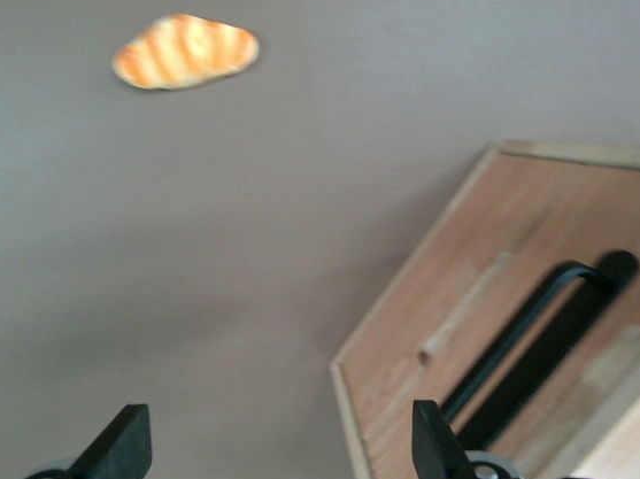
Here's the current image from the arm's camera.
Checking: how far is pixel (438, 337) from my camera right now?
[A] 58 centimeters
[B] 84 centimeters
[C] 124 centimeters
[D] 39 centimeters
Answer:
[D]
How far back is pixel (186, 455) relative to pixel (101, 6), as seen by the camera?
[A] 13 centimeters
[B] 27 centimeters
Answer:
[A]
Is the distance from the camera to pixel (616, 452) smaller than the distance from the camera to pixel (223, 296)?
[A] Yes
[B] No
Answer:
[A]
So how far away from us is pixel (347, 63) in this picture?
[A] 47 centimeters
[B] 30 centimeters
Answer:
[A]
